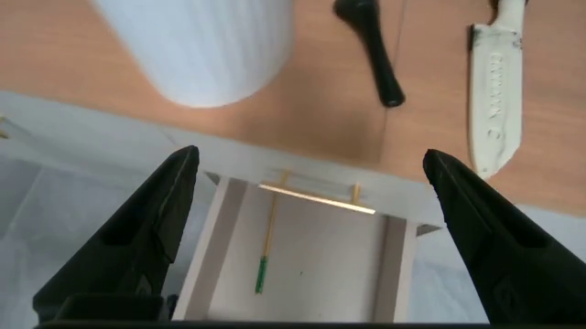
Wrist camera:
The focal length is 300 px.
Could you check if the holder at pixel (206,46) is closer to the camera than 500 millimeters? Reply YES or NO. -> YES.
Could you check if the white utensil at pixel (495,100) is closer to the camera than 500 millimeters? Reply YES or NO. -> YES.
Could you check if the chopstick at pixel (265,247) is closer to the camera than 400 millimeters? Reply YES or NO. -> NO.
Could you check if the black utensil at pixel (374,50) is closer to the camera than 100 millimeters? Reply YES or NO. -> NO.
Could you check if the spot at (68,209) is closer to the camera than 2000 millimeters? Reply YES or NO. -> YES.
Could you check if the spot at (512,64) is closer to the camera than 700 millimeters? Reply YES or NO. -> YES.
